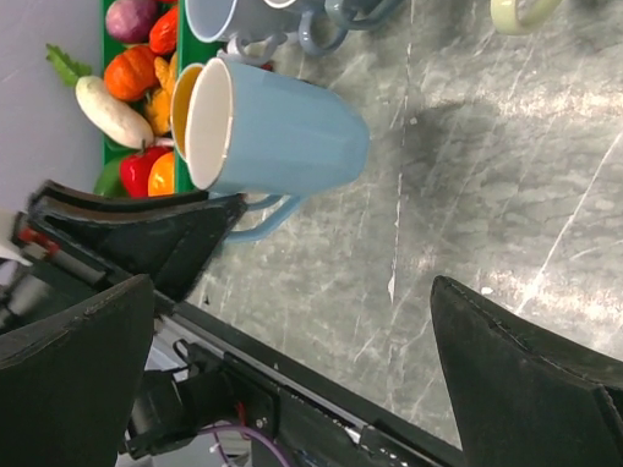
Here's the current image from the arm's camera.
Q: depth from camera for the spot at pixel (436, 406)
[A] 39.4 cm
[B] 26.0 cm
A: [A]
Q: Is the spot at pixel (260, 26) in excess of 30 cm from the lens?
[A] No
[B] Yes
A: [B]
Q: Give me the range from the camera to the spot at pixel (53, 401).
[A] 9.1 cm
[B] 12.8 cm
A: [A]
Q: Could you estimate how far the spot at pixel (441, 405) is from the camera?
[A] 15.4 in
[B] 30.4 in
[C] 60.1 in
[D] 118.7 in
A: [A]
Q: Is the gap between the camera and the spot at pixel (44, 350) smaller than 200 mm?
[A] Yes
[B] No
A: [A]
